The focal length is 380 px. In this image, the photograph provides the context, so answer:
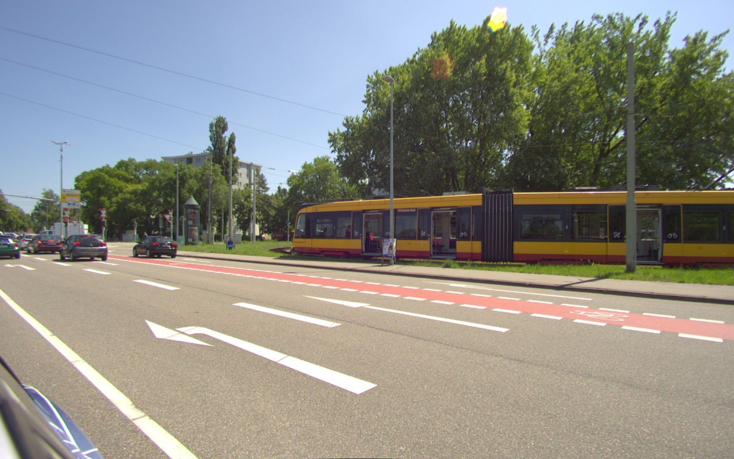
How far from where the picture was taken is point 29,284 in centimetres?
1155

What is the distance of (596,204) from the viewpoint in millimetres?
16123

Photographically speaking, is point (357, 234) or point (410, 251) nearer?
point (410, 251)

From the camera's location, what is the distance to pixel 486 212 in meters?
17.2

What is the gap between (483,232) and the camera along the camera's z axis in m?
17.3

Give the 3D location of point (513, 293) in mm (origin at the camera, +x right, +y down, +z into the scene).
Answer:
(4030, 1669, 10064)

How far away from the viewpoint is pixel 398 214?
64.6 ft

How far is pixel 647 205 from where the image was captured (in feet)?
52.3

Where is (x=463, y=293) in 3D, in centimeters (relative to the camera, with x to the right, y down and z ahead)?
(265, 165, 986)

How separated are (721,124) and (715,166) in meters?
6.53

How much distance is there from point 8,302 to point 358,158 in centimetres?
2731

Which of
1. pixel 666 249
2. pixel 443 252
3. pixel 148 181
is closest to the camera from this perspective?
pixel 666 249

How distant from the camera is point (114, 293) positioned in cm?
959

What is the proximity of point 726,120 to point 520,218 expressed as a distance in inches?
961

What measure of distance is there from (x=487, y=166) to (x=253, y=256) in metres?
24.2

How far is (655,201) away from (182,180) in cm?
7974

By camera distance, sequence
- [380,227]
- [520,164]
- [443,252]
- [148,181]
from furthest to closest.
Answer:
1. [148,181]
2. [520,164]
3. [380,227]
4. [443,252]

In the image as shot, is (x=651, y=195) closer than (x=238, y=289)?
No

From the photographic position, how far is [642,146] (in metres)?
32.2

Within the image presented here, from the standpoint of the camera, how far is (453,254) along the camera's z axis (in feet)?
67.4

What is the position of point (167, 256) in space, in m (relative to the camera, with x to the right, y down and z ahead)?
(-12.37, 1.73, 24.36)

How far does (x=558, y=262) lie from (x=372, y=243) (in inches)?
399

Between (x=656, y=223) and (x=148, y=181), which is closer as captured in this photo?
(x=656, y=223)
